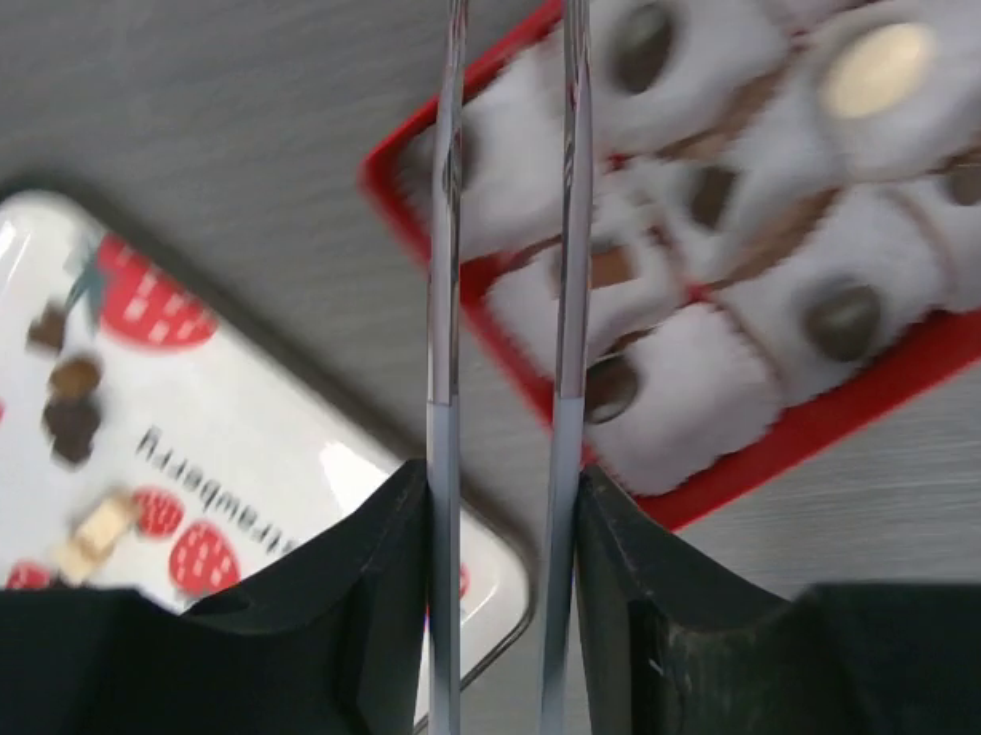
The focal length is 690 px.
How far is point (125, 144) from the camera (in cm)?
33.6
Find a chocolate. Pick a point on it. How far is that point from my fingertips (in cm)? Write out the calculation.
Where the fingertips would meet: at (500, 476), depth: about 14.9 cm
Chocolate: at (844, 315), depth: about 29.9 cm
Ahead = object depth - fingertip depth = 29.9 - 14.9 = 15.0 cm
Right of the fingertips: about 14.6 cm
Down from the fingertips: about -5.1 cm
Distance = sqrt(ahead^2 + right^2 + down^2) = sqrt(15.0^2 + 14.6^2 + (-5.1)^2) = 21.5 cm
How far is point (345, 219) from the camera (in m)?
0.334
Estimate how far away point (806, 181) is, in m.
0.292
